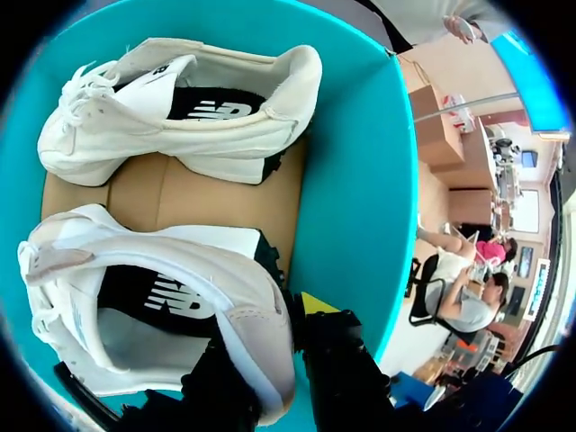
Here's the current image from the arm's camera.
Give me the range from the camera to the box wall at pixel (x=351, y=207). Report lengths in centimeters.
12.8 centimeters
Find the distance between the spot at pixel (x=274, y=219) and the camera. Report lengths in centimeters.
19.8 centimeters
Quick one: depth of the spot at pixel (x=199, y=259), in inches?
3.1 inches
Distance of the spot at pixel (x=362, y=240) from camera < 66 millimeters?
Nope
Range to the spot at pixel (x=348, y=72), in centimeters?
11.5 centimeters
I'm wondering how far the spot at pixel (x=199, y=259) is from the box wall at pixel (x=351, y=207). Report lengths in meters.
0.102 meters
